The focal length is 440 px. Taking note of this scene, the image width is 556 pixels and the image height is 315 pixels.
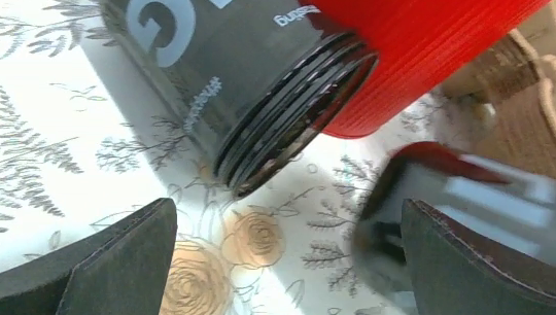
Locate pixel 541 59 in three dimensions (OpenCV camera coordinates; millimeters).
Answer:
(180, -67, 292)

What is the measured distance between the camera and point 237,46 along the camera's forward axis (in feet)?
0.495

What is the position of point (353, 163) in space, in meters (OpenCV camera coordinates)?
(0.045, 0.003, 0.262)

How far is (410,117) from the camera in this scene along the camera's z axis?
311 mm

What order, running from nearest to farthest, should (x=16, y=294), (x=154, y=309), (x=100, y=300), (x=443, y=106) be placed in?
(x=16, y=294)
(x=100, y=300)
(x=154, y=309)
(x=443, y=106)

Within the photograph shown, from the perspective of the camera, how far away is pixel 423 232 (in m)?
0.123

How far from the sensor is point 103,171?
0.186m

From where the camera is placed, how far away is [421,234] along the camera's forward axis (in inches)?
4.89

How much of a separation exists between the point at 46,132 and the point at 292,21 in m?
0.109

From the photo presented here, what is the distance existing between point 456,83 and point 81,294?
316 mm

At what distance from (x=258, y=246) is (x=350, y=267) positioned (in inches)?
2.09

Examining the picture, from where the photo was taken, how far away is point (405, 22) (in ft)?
0.622

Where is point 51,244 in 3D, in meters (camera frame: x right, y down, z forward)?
(-0.083, 0.032, 0.166)

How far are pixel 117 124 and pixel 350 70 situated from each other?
10.6 centimetres

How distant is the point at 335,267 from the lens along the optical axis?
0.736 ft

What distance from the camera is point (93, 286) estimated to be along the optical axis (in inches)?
3.50

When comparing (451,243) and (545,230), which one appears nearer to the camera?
(451,243)

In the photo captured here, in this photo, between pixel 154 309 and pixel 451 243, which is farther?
pixel 154 309

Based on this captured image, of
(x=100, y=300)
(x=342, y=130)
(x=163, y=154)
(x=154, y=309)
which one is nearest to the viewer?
(x=100, y=300)

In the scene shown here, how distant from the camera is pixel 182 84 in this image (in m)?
0.162

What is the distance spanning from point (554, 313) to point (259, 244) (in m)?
0.156

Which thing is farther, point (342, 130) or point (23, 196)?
point (342, 130)

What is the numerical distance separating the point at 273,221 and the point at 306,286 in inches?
1.35
